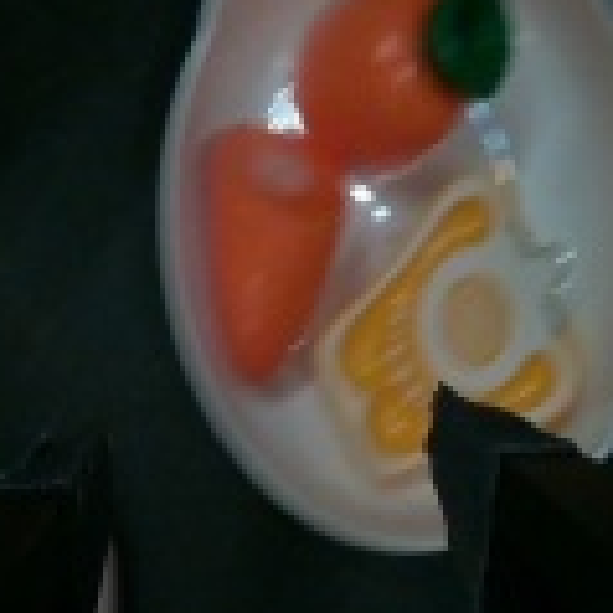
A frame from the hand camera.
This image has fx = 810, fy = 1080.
What's the distance between the point at (471, 450) and the point at (244, 419) (metres)? Reply in plain English.
Answer: The straight-line distance between the point at (471, 450) and the point at (244, 419) is 0.085 m.
What is the true 3D distance from the point at (198, 584) to the point at (481, 466) (metres)? Reply in plain English.
Answer: Straight-line distance, the point at (198, 584) to the point at (481, 466): 0.104 m.
Let me know the depth of the point at (141, 296). I need it in metres. Reply in plain English.
Answer: The camera is separated from the point at (141, 296) by 0.209 m.
Is the point at (79, 285) more distant from the camera than 0.09 m?
Answer: Yes.
Taking depth into account, what's the distance between the point at (151, 388) and the point at (141, 296) (metres)? Reply in plain English.
Answer: The estimated distance from the point at (141, 296) to the point at (151, 388) is 0.018 m.
depth from camera for the point at (471, 450)
I need it in metres. Reply in plain English.
Answer: From where the picture was taken, the point at (471, 450) is about 0.129 m away.
Please tell me the depth of the point at (198, 584) as seen from the camera. I need it in metres. Reply in plain English.
Answer: The point at (198, 584) sits 0.206 m from the camera.
